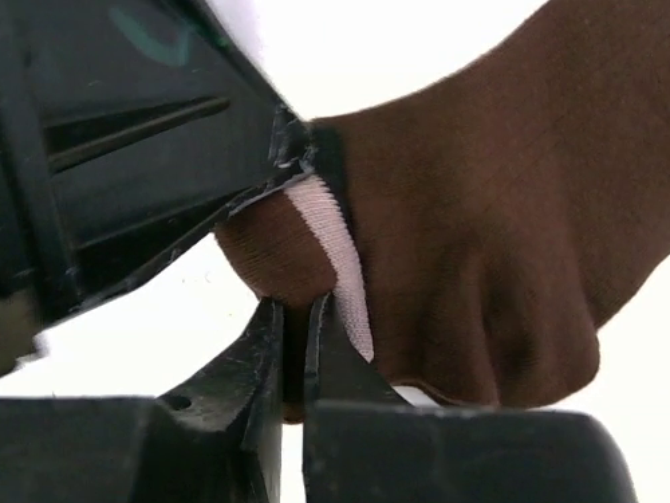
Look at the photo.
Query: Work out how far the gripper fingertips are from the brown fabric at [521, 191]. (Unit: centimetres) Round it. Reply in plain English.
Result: Straight-line range from the fingertips to the brown fabric at [521, 191]: 7 cm.
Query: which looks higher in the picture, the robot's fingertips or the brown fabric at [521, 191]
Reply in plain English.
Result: The brown fabric at [521, 191] is higher in the picture.
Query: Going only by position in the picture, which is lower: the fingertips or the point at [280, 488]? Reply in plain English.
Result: The point at [280, 488] is lower in the picture.
